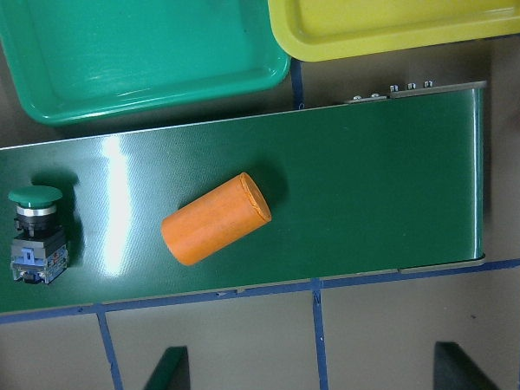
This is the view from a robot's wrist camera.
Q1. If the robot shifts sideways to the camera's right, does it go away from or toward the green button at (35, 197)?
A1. away from

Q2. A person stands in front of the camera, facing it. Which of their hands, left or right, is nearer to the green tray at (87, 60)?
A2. right

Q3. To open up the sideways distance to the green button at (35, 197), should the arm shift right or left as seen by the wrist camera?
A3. right

